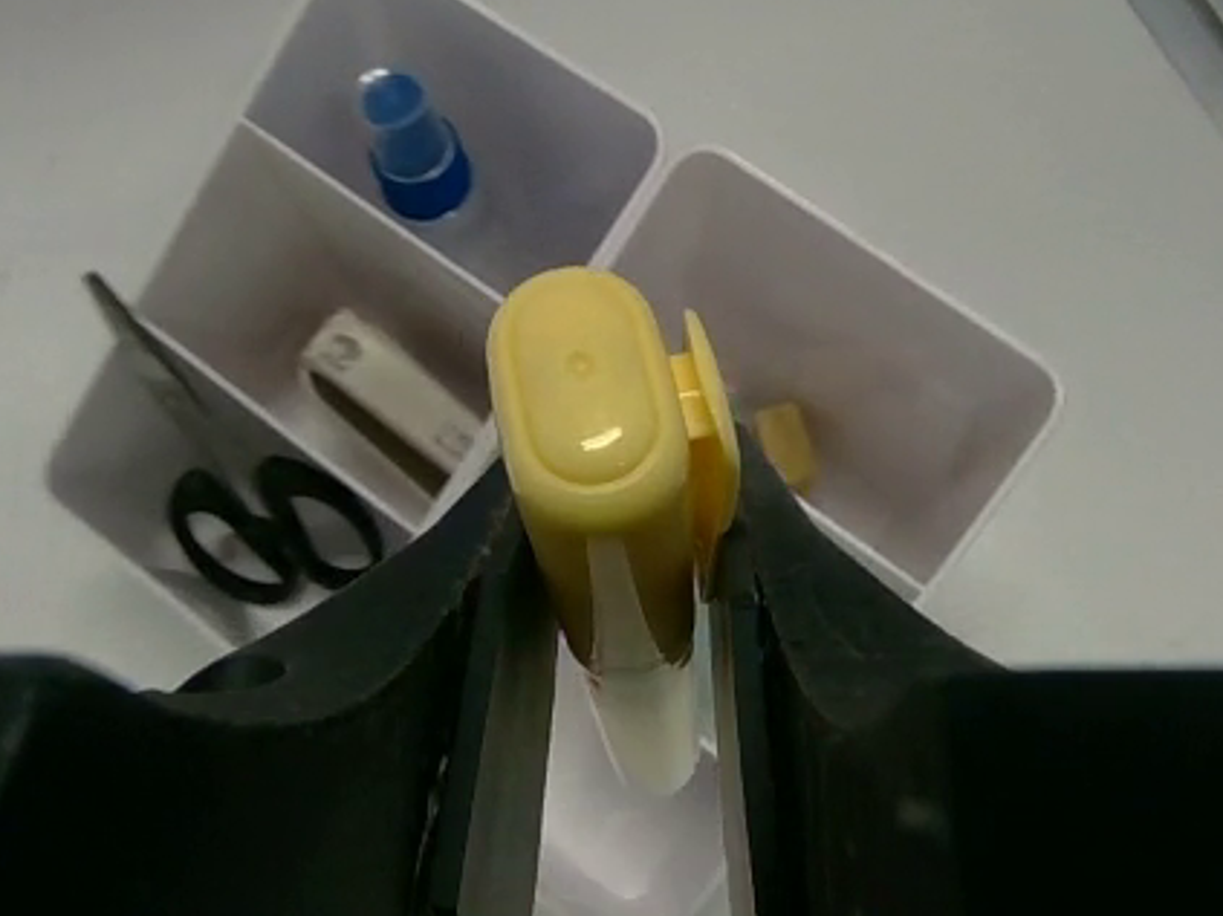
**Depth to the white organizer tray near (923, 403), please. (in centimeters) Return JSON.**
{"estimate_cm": 27.4}

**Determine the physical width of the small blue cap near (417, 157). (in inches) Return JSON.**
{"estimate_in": 0.8}

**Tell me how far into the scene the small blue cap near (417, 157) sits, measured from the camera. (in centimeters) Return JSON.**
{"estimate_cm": 26.1}

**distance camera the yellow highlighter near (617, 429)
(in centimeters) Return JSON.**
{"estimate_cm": 9.7}

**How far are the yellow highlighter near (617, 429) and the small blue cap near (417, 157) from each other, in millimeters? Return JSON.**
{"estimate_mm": 178}

